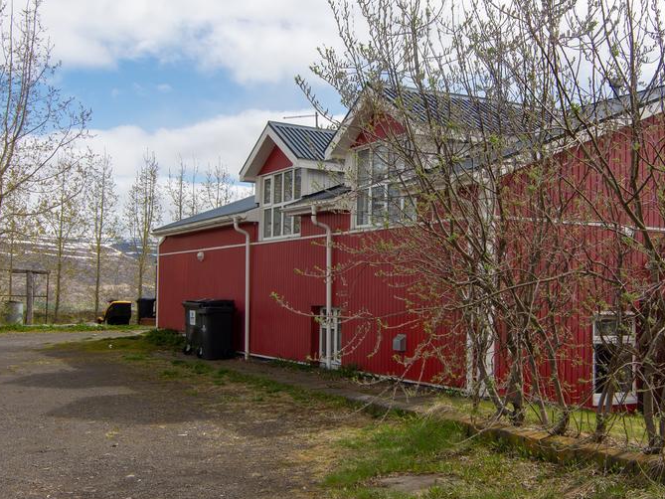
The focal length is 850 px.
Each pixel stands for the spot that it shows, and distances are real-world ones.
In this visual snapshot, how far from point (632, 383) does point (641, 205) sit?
48.2 inches

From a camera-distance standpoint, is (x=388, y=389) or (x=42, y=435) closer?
(x=42, y=435)

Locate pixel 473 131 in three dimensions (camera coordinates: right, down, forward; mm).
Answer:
(1202, -1001, 7095)

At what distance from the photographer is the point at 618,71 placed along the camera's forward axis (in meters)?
5.39

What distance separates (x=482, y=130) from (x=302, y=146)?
34.2ft

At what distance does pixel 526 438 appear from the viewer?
21.3ft

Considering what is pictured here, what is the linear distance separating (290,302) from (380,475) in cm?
981

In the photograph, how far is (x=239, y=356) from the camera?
18.1 meters

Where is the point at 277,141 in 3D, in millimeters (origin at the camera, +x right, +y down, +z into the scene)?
(-1068, -2166, 17171)

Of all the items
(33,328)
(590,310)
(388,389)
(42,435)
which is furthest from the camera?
(33,328)

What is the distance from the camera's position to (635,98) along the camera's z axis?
5.28 m

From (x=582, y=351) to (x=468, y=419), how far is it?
3650 millimetres

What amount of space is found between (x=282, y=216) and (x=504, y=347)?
409 inches

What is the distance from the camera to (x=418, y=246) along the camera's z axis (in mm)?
7759

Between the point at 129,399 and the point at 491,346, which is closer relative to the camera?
the point at 491,346

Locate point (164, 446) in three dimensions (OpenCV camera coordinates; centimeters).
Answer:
(-157, 187, 821)

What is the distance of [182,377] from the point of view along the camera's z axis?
48.5ft

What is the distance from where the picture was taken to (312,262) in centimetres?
1541

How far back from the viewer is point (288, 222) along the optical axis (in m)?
16.9

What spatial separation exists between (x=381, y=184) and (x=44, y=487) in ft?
14.3

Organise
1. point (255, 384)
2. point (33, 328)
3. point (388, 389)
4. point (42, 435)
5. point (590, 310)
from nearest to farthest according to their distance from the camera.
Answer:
point (590, 310) → point (42, 435) → point (388, 389) → point (255, 384) → point (33, 328)

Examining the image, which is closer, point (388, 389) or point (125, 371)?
point (388, 389)

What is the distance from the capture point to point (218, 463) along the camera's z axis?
7.32 metres
